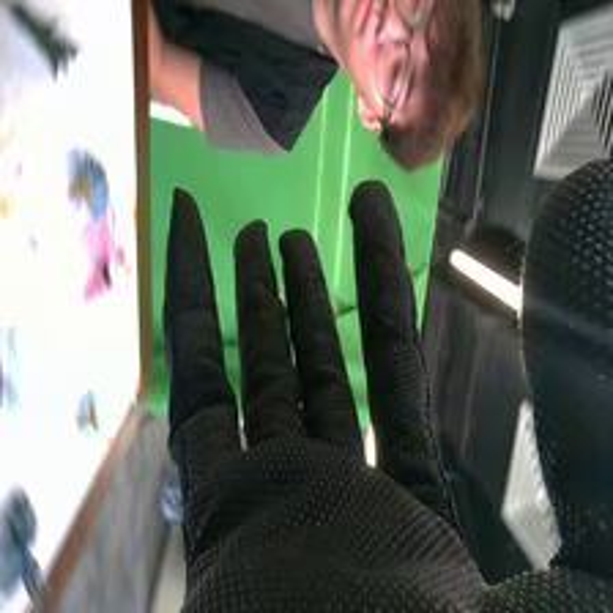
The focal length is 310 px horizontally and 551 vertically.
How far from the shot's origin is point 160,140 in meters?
1.306

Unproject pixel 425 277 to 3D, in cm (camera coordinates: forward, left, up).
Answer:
(152.6, -57.3, 7.4)

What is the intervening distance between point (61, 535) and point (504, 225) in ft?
8.680

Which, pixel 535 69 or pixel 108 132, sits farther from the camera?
pixel 535 69

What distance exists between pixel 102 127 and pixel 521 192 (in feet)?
8.245

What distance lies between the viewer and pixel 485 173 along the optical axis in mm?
2477

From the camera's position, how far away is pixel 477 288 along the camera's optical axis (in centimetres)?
233.8

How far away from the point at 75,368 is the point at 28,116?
0.411 feet

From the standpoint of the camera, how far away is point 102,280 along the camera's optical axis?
31.1 cm

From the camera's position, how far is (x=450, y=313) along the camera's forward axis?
8.581ft

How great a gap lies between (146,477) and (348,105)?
2244mm

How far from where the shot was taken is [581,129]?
1698 mm

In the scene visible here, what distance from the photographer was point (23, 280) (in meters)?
0.215

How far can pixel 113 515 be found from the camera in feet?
6.483

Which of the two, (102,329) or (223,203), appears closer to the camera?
(102,329)

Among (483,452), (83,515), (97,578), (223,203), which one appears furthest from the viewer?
(483,452)

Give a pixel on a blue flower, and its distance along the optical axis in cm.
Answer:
(88,181), 26.8 cm

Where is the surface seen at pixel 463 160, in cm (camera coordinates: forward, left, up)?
(271.1, -136.0, 71.6)
